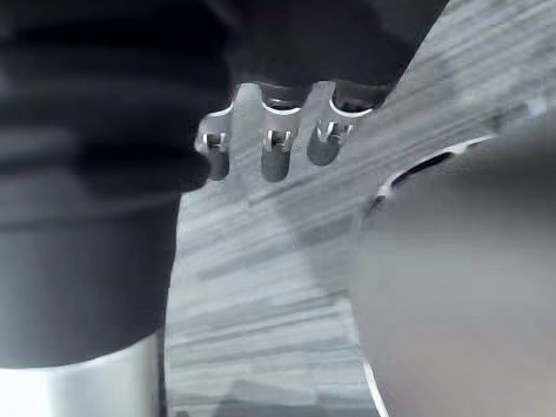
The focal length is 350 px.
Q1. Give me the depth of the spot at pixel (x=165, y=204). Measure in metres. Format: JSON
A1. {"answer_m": 0.059}

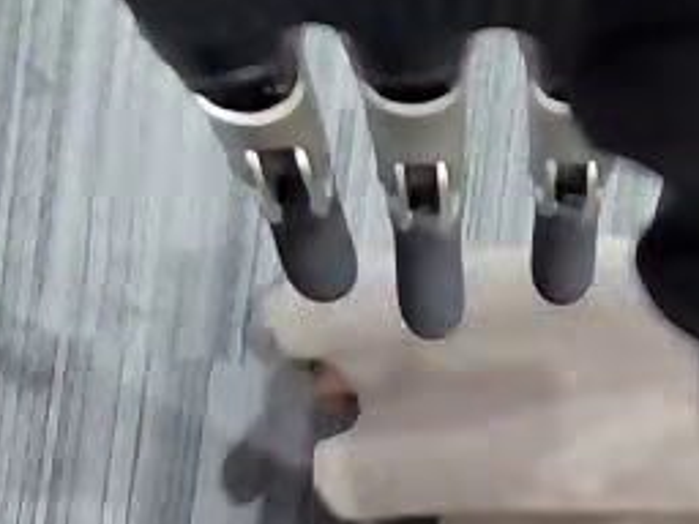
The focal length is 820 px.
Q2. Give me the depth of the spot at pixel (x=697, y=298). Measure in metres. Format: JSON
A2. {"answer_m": 0.057}

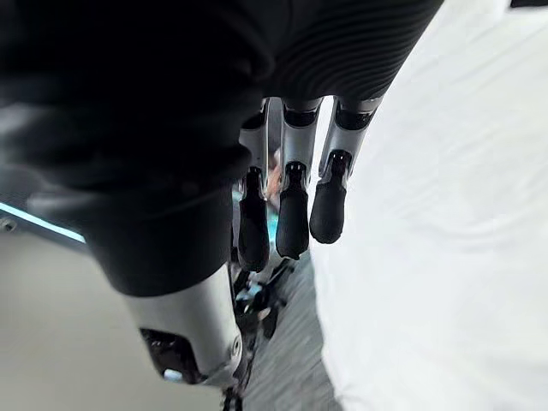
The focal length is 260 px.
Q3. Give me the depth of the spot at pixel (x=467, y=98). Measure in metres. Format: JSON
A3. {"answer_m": 0.318}

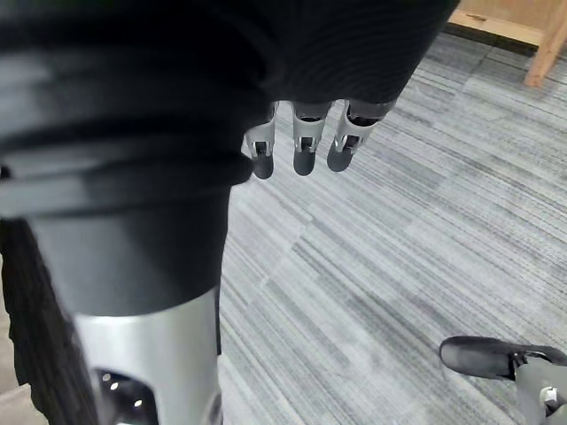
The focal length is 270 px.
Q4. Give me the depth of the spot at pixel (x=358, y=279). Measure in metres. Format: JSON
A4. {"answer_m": 0.622}

